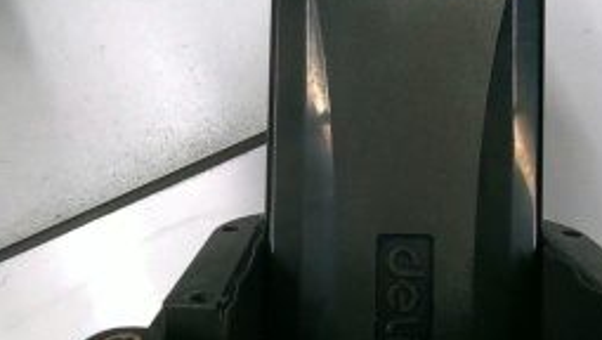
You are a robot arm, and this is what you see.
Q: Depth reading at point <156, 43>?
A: roughly 157mm
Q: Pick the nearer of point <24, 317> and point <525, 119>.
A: point <525, 119>
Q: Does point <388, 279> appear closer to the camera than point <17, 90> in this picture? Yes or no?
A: yes
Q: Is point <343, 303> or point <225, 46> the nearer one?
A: point <343, 303>
